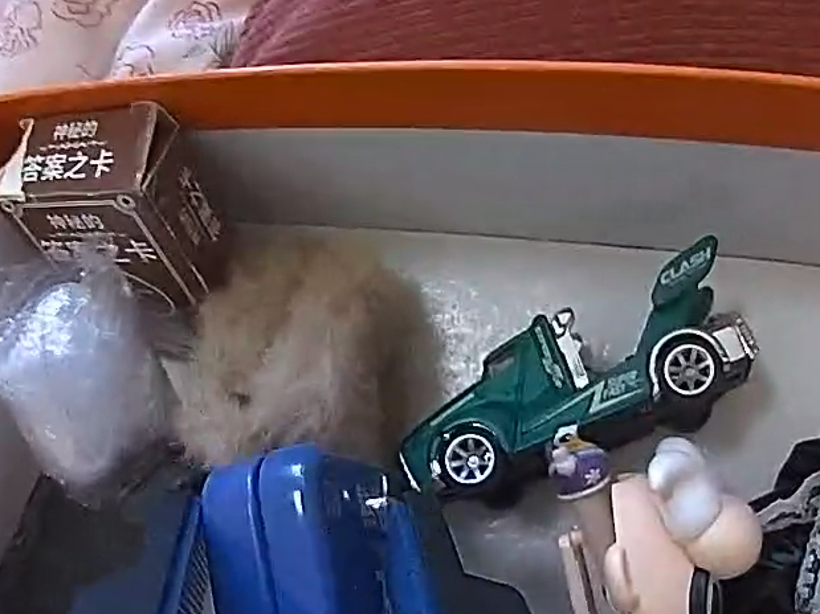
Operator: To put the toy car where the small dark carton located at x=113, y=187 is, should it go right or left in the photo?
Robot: left
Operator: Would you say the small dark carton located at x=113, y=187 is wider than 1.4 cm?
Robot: yes
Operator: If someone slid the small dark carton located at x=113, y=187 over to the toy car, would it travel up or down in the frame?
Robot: down
